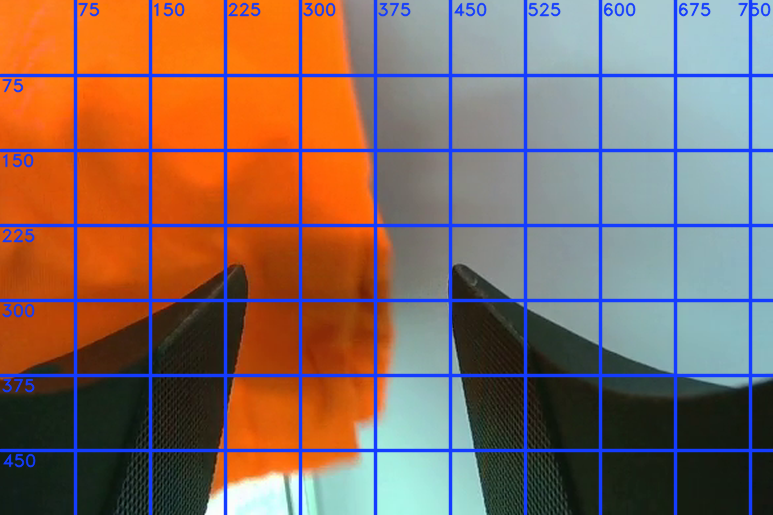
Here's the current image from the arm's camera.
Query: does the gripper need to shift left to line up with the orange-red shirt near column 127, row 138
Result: yes
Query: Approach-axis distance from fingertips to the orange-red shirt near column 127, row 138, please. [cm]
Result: 4.0 cm
